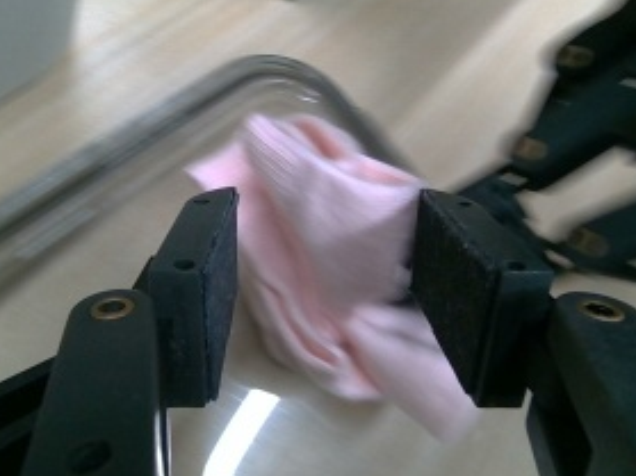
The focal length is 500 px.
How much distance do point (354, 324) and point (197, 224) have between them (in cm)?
4.4

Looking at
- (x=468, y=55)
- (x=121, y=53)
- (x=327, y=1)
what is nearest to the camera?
(x=121, y=53)

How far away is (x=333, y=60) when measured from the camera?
18.6cm

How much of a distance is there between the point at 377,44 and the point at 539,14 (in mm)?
112

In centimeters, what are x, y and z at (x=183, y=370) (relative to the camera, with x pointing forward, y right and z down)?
(6.9, -1.9, 1.9)

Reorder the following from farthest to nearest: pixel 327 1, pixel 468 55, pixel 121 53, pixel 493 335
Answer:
pixel 468 55 > pixel 327 1 > pixel 121 53 > pixel 493 335

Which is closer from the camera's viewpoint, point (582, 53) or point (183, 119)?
point (582, 53)

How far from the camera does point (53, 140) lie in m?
0.13

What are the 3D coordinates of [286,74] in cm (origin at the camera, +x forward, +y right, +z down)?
(17.4, -1.1, -5.8)

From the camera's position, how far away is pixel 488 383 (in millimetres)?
71

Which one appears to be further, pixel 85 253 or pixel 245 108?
pixel 245 108

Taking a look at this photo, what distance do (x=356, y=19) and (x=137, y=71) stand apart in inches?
3.66

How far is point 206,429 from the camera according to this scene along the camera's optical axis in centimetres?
13.2

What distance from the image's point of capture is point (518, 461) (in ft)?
0.58

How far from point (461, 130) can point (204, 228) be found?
0.15 meters

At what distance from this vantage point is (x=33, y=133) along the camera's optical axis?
131mm

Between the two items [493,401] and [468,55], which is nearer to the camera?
[493,401]

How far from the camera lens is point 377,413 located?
0.513ft

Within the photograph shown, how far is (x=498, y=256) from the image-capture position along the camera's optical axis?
70mm

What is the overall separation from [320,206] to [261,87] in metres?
0.09

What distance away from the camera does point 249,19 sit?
0.569ft

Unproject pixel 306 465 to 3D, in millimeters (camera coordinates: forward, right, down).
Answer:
(142, -3, 65)

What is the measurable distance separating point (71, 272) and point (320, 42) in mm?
121
